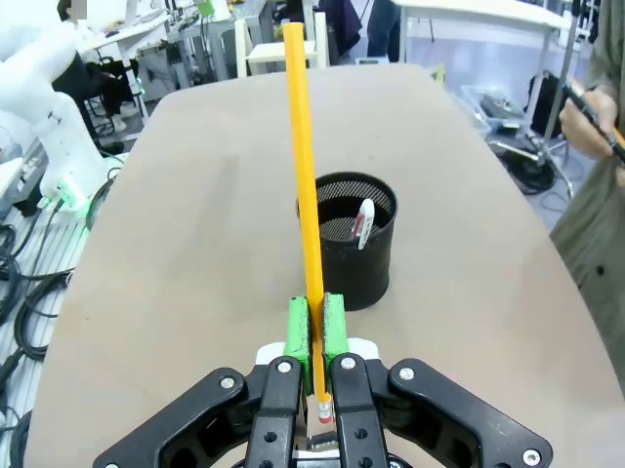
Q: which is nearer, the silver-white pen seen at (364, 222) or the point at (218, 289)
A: In this photo, of the silver-white pen seen at (364, 222) and the point at (218, 289), the one closer to the camera is the silver-white pen seen at (364, 222).
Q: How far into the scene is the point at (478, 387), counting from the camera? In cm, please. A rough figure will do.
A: The z-distance from the camera to the point at (478, 387) is 26 centimetres.
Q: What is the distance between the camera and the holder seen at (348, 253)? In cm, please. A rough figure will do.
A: The holder seen at (348, 253) lies at roughly 26 centimetres from the camera.
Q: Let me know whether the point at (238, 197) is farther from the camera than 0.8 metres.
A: No.
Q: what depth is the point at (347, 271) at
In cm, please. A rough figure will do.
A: Seen from the camera, the point at (347, 271) lies at a depth of 28 centimetres.
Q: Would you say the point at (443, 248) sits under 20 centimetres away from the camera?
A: No.
